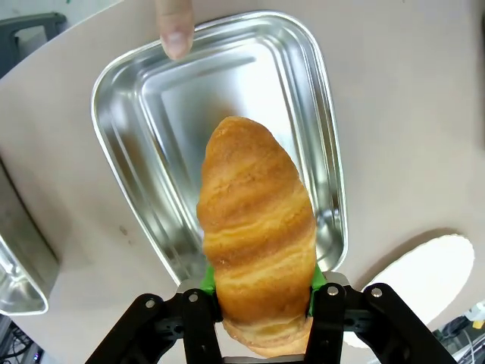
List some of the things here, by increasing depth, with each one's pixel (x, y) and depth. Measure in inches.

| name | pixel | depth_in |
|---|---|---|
| silver metal tray | [154, 117] | 7.3 |
| silver metal container | [29, 268] | 7.3 |
| white oval plate | [430, 276] | 11.6 |

